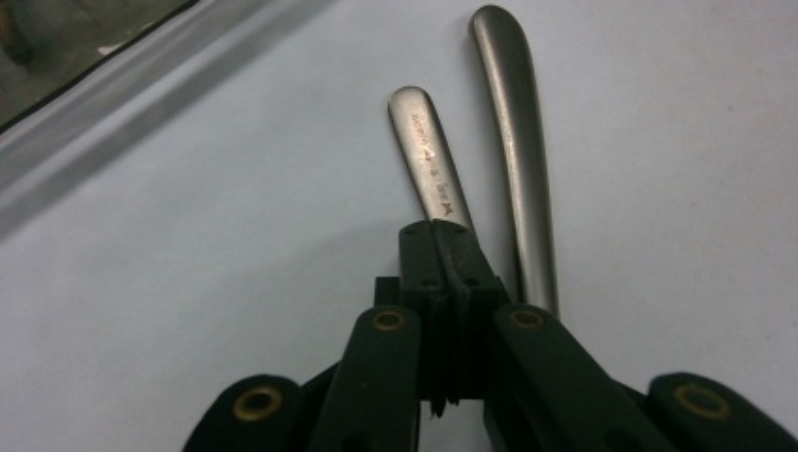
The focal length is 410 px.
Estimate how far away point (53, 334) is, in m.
0.106
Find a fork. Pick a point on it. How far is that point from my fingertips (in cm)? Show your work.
Where the fingertips would meet: at (433, 253), depth ≈ 11.4 cm
Fork: at (431, 161), depth ≈ 10.9 cm
Ahead = object depth - fingertip depth = 10.9 - 11.4 = -0.5 cm
Right of the fingertips ≈ -0.1 cm
Down from the fingertips ≈ -2.5 cm
Total distance = √(ahead² + right² + down²) = √((-0.5)² + (-0.1)² + (-2.5)²) = 2.6 cm
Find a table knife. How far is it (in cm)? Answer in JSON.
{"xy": [516, 123], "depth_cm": 11.4}
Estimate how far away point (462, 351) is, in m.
0.072
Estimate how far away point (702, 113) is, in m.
0.120
